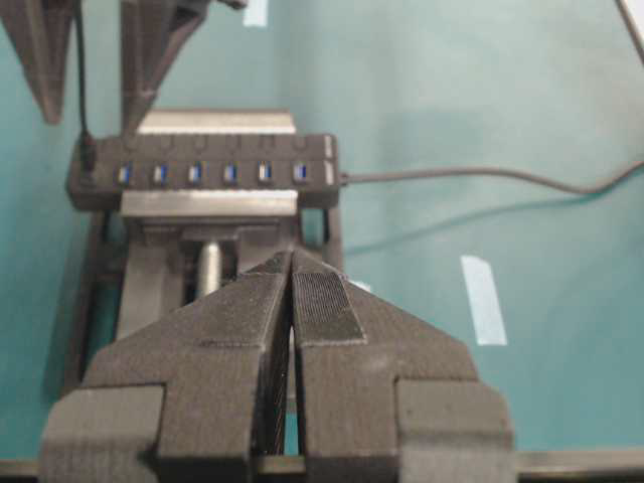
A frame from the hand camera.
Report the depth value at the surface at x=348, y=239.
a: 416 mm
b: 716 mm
a
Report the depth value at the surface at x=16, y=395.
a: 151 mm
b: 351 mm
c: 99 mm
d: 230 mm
b
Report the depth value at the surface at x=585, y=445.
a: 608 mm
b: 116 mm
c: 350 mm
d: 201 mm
c
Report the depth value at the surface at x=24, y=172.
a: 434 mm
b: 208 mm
a
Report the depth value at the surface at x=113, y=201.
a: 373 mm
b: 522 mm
a
